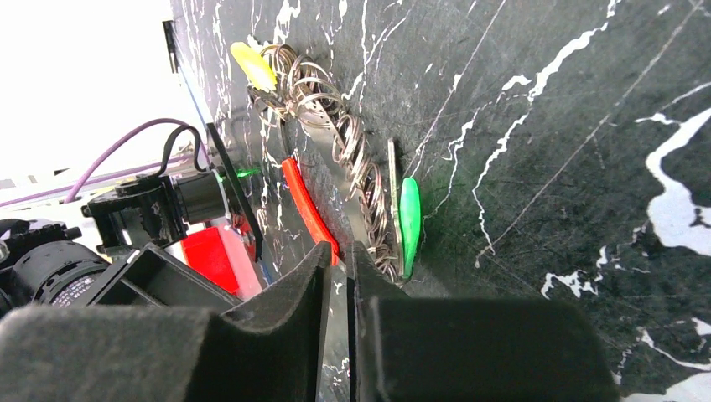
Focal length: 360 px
Operator: If a second camera were placed far out along the first camera's view direction, facing back at it, which object would it see as closer, the green-tagged key @ (411, 215) or the red plastic segment @ (317, 228)? Return JSON.
Robot: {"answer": "the red plastic segment"}
Operator: If this scene were split into depth-ordered layers for compositing, would the layer for the red plastic segment @ (317, 228) sit below the layer for the green-tagged key @ (411, 215)? Return JSON.
Robot: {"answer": "yes"}
